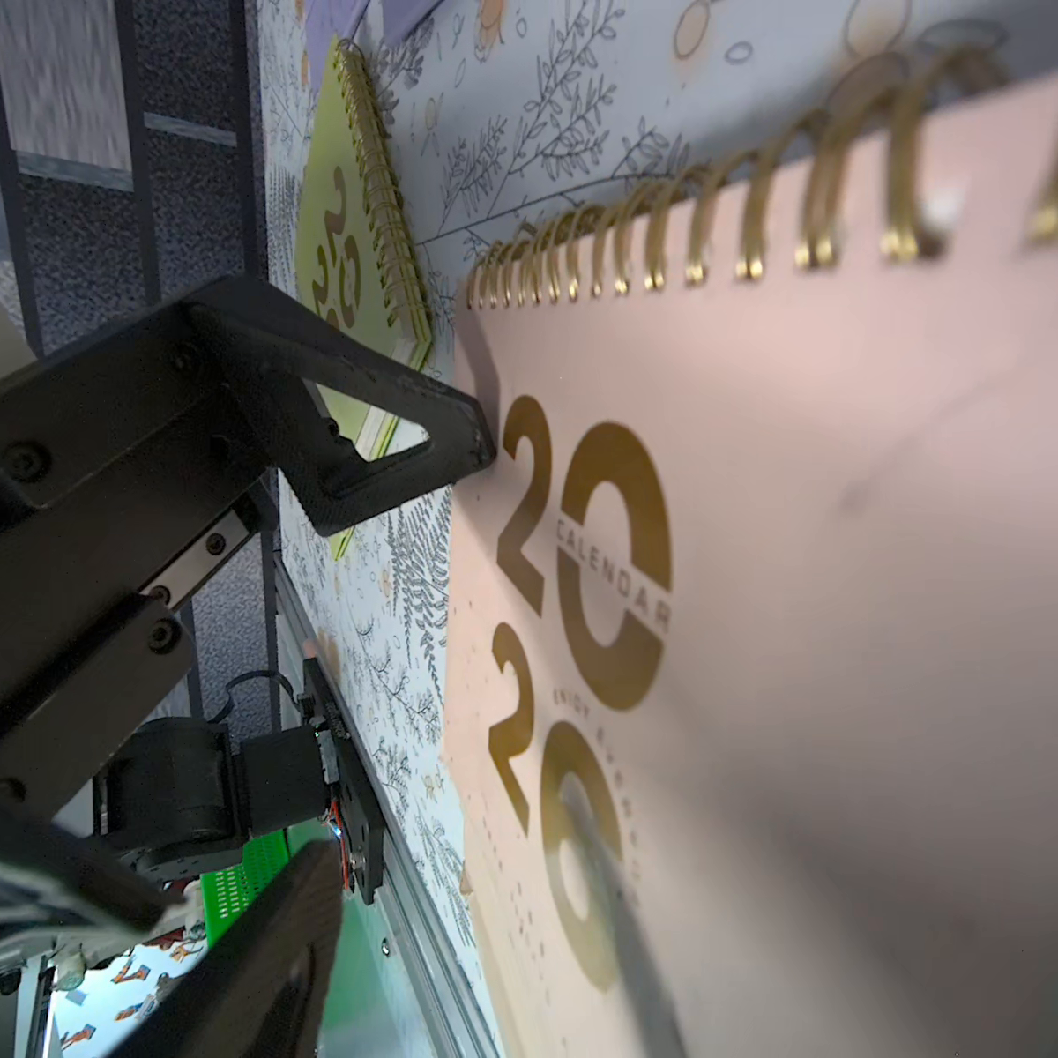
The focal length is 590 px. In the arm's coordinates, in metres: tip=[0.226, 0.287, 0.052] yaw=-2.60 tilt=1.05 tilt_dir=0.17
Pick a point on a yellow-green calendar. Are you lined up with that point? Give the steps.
Yellow-green calendar: at (356, 266)
Going straight down, the gripper lands at: (665, 819)
Error right in the picture: about -0.192 m
Error up in the picture: about 0.133 m
Picture right, in the arm's axes = (cos(yaw), sin(yaw)) = (cos(-2.60), sin(-2.60)) = (-0.857, -0.516)
Picture up, in the arm's axes = (-sin(yaw), cos(yaw)) = (0.516, -0.857)
Move = error right * picture right + error up * picture up = -0.192 * (-0.857, -0.516) + 0.133 * (0.516, -0.857) = (0.233, -0.015) m
Target = tip + move = (0.226, 0.287) + (0.233, -0.015) = (0.459, 0.272) m
Distance to move = sqrt(0.233^2 + (-0.015)^2) = 0.233 m
Lined up (within 0.02 m)? 0.233 >= 0.02, so no
